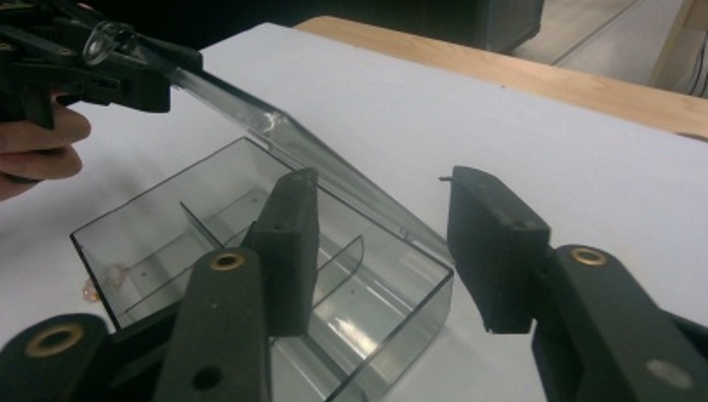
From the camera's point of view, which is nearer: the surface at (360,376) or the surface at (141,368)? the surface at (141,368)
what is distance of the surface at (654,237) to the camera around 21.7 centimeters
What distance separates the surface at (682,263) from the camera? around 20.3 centimeters
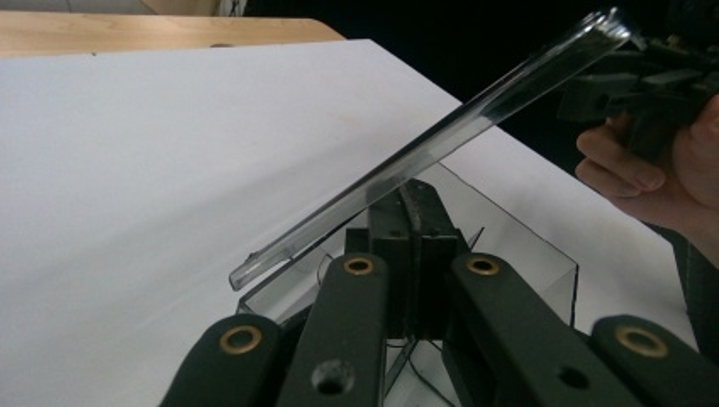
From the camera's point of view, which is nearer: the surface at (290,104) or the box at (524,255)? the box at (524,255)
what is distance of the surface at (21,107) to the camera around 20.6 centimeters
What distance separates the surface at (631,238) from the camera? around 42.8 centimeters
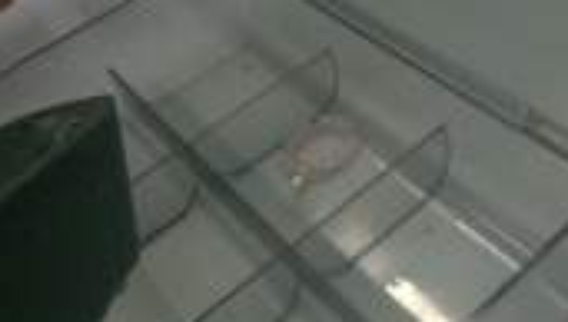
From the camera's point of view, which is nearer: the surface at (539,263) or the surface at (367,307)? the surface at (539,263)
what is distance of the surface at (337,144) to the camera around 25.6 centimeters
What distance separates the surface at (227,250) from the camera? around 23.9 centimeters
